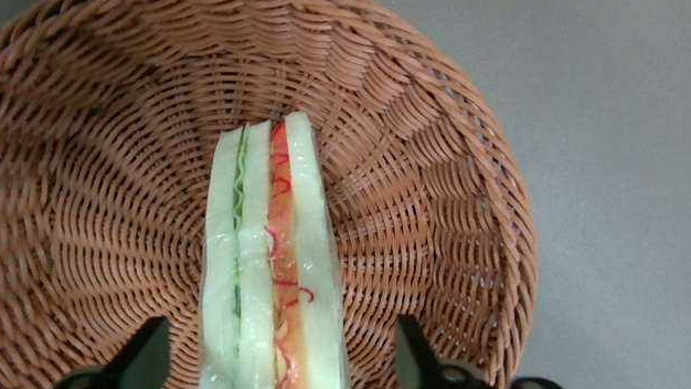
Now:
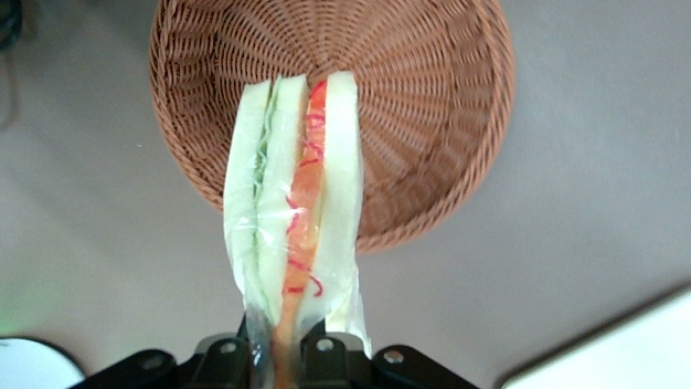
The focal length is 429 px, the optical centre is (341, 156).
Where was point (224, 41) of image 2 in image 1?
[67, 186]
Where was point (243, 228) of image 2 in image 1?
moved
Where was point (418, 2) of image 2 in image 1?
[377, 136]
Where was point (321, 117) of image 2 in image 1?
moved
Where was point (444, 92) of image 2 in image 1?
[417, 265]
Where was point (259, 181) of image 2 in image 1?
moved
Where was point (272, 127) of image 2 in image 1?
moved
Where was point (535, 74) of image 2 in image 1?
[544, 234]
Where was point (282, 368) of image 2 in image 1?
out of view
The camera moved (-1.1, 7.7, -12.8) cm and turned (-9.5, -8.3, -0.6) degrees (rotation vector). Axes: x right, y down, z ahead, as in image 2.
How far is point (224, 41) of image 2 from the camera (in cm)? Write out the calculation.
Same point in image 1: (67, 186)
Lens distortion: small
Corrected for the turn = (67, 186) rotated by (9.5, 8.3, 0.6) degrees = (147, 113)
Parallax in x = 147 − 224 = -77 px
Pixels from centre = 147 − 341 = -194 px
Depth = (focal length × move right − pixels from centre × move ahead) ÷ parallax = (429 × (-1.1) − (-194) × (-12.8)) ÷ (-77) = (-471.9 − 2483.2) ÷ (-77) = -2955.1 ÷ (-77) = 38.4 cm
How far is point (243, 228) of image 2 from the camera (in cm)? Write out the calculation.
Same point in image 1: it moved, so can't triangulate
Depth by eye ≈ 15.1 cm
